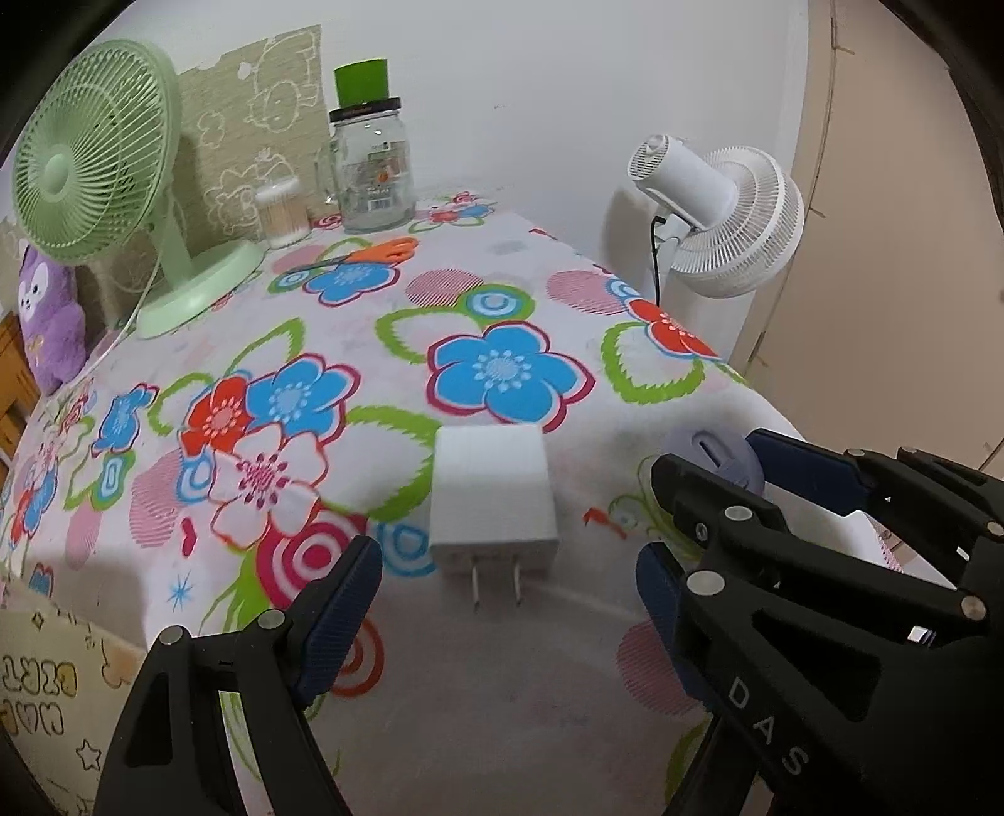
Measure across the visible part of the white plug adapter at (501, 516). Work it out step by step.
Actual size ≈ 3.9 cm
Edge pixels: (429, 518), (557, 515)
Apparent size = √((557 - 429)² + (518 - 515)²) = 128 px
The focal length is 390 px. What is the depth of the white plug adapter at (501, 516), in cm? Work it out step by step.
Distance from the camera = focal length × actual size / apparent size = 390 × 3.9 / 128 = 11.9 cm
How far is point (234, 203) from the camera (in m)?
0.326
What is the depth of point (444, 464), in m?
0.125
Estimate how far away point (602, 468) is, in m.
0.152
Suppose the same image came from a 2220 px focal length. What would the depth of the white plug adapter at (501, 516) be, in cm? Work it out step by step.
Distance from the camera = focal length × actual size / apparent size = 2220 × 3.9 / 128 = 67.6 cm
